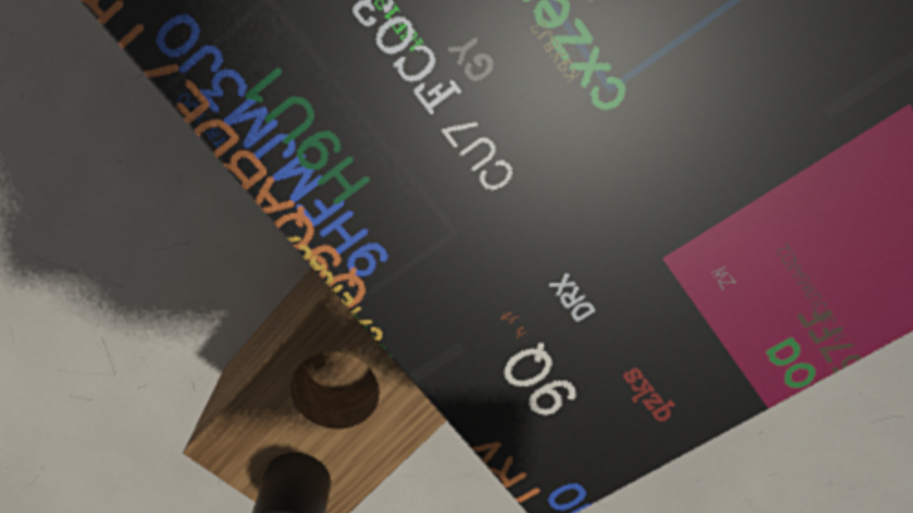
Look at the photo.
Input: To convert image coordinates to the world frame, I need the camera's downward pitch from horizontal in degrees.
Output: 67
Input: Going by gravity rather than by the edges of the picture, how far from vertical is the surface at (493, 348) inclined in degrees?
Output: 90
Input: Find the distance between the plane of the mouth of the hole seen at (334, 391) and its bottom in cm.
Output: 1.8
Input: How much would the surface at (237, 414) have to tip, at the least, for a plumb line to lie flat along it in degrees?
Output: 90
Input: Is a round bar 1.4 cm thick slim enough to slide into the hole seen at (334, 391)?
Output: Yes.
